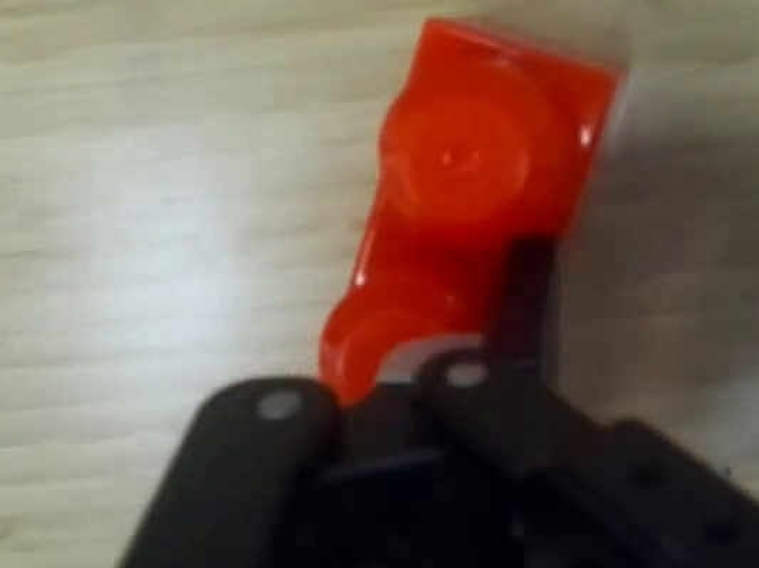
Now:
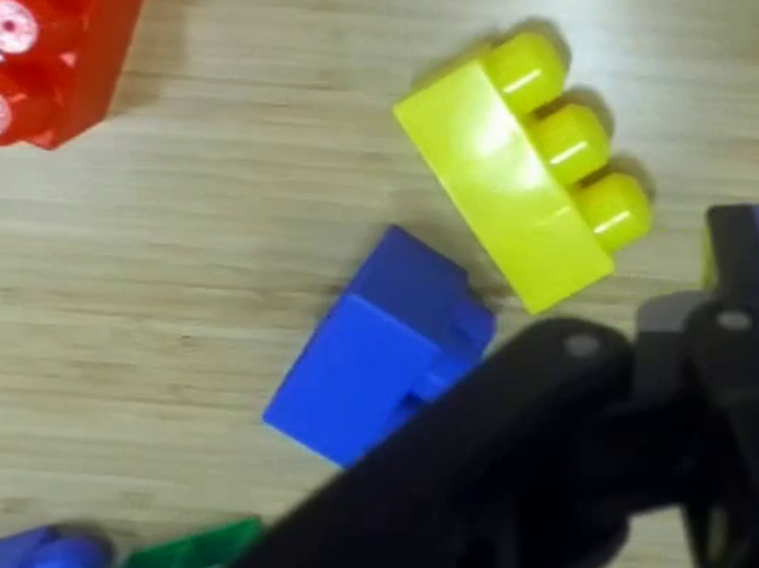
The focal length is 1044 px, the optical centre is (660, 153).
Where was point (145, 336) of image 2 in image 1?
out of view
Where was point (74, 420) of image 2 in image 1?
out of view
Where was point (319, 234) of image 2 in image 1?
out of view
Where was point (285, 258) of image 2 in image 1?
out of view
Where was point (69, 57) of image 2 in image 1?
out of view
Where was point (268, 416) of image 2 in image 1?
out of view
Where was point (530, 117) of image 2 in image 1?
out of view
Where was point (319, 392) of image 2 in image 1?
out of view
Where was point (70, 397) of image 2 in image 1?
out of view
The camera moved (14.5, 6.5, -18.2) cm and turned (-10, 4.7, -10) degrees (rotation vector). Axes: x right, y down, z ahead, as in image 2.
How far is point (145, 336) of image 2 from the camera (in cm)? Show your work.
Match in image 1: out of view, so can't triangulate
Estimated depth ≈ 44.5 cm
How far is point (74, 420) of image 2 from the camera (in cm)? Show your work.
Match in image 1: out of view, so can't triangulate
Estimated depth ≈ 45.8 cm
